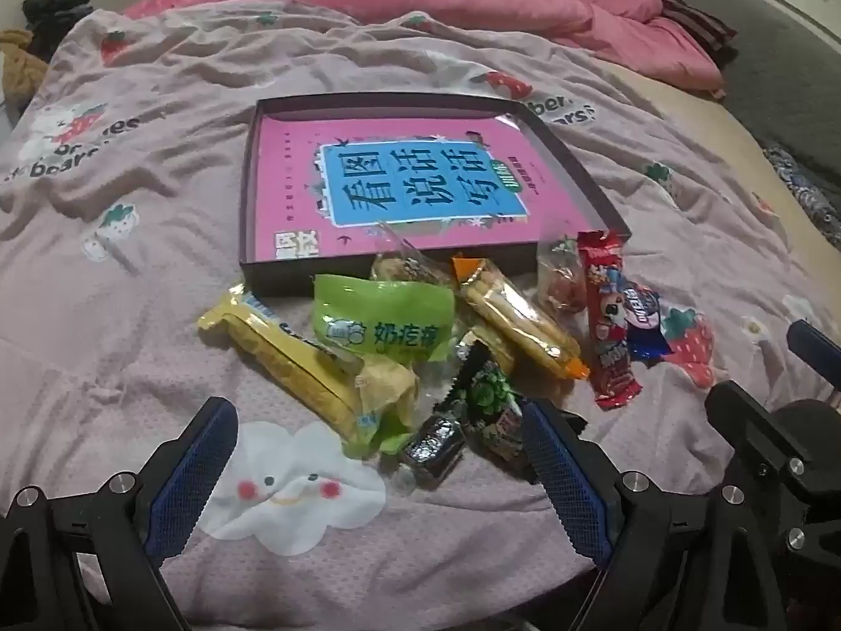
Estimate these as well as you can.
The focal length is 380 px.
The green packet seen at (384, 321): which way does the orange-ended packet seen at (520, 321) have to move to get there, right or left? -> left
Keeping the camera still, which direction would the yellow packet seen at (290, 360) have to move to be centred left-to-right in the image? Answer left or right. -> right
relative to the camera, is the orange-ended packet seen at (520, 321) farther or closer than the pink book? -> closer
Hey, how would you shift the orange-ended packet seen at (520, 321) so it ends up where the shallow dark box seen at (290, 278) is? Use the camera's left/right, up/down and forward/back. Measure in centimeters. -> left 13.5 cm, up 2.5 cm, forward 1.7 cm
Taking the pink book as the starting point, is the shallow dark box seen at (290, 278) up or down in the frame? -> down
